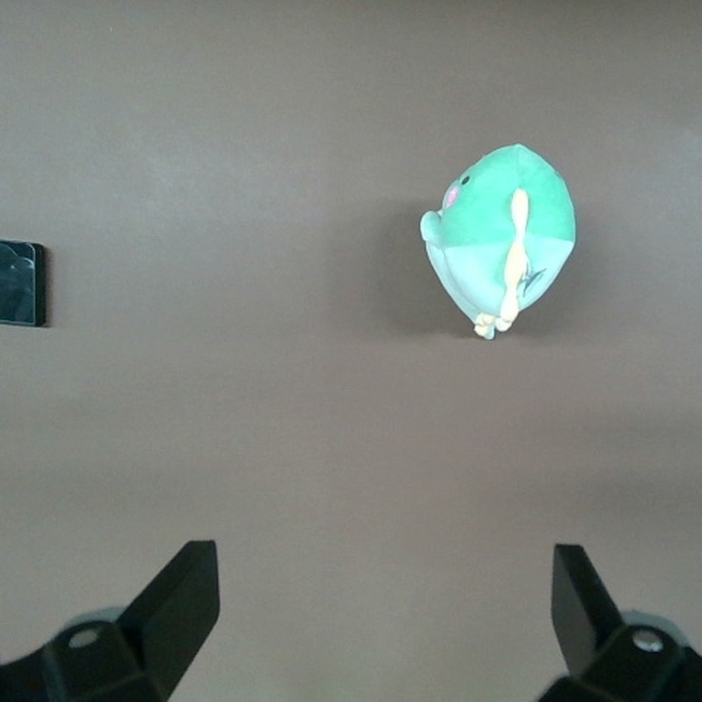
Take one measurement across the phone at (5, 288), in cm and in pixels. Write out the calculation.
Real size ≈ 8.3 cm
Opposite edges: (5, 241), (5, 323)
Size in pixels = 323 - 241 = 82 px
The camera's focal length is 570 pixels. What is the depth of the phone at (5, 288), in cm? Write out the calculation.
Depth = focal length * real size / size in pixels = 570 * 8.3 / 82 = 57.7 cm
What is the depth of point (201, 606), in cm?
14.4
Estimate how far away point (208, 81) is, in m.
0.561
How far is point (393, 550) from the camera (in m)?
0.628
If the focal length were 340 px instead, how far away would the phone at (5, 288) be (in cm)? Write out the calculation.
Depth = focal length * real size / size in pixels = 340 * 8.3 / 82 = 34.4 cm
